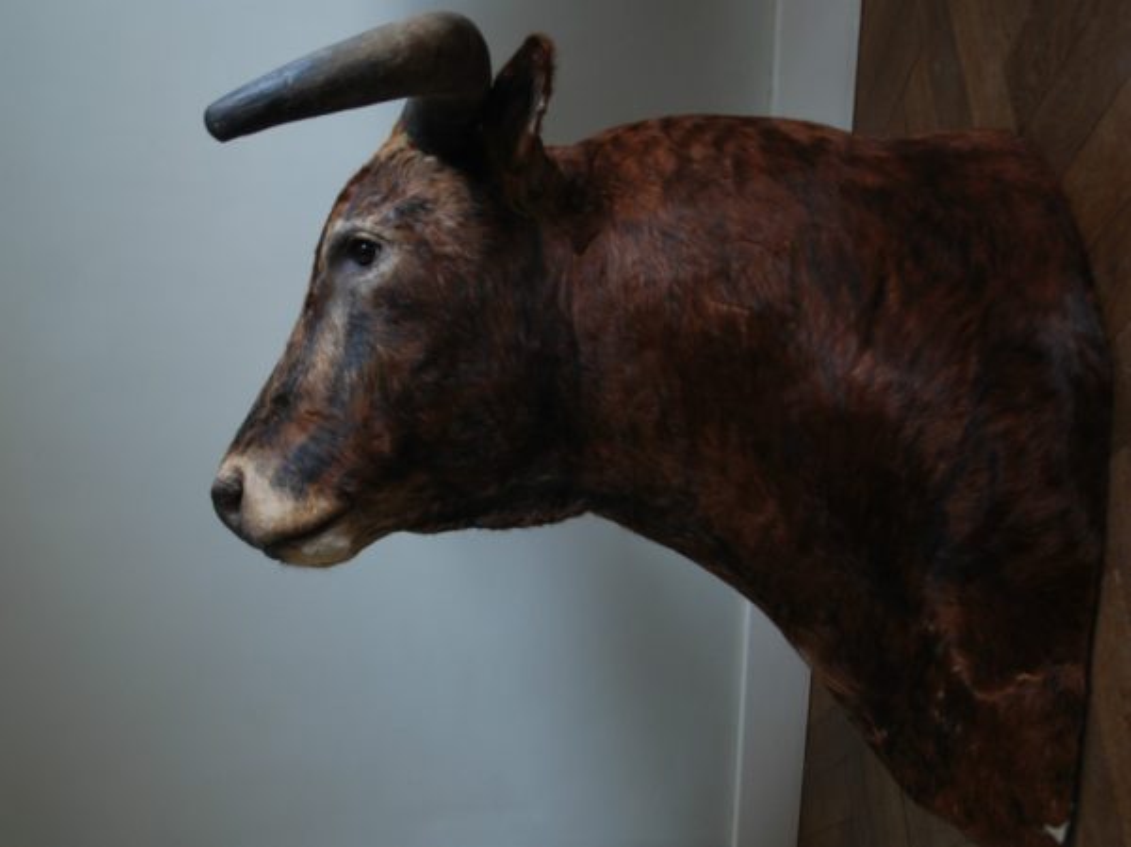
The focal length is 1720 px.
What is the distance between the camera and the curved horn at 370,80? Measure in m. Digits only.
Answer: 1.67
